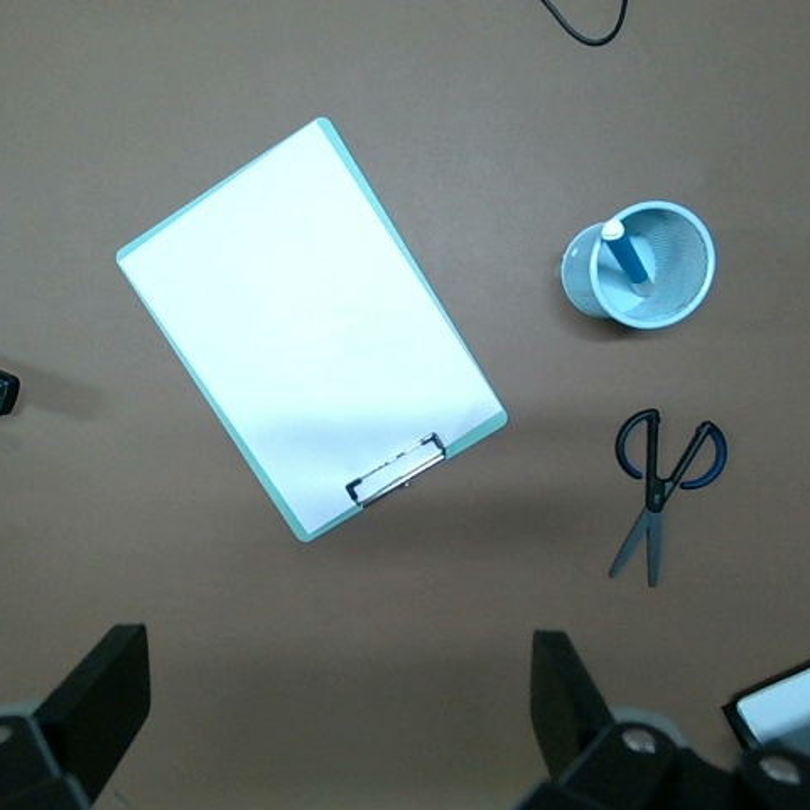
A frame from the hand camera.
If the light-blue cup were used as a stand-in for the size of the white clipboard located at 280,286, would that overestimate or underestimate the size of the white clipboard located at 280,286?
Underestimate.
To turn away from the light-blue cup, should the wrist camera pan left or right?
Left.
If the wrist turned the camera away from the light-blue cup, would it be turning right or left?
Left.
